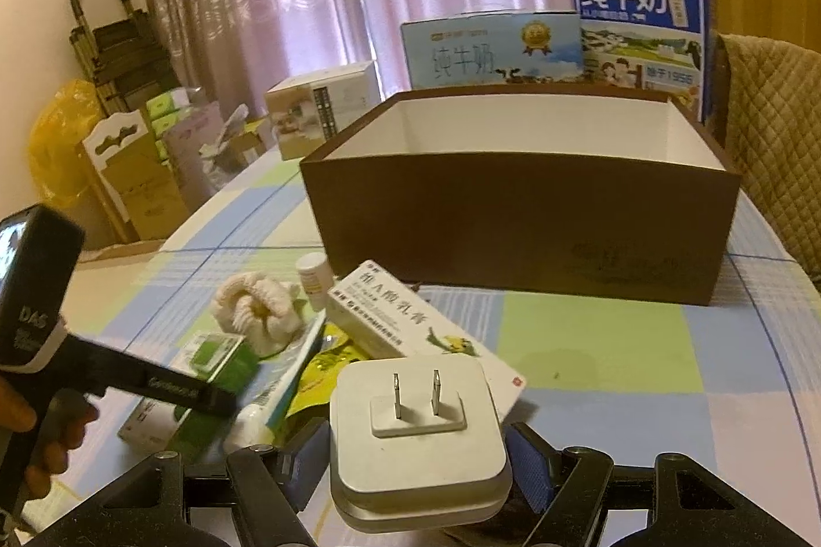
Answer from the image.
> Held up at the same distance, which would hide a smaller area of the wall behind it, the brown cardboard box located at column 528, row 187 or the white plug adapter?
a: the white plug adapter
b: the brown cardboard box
a
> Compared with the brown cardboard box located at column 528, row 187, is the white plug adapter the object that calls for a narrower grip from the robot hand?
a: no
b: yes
b
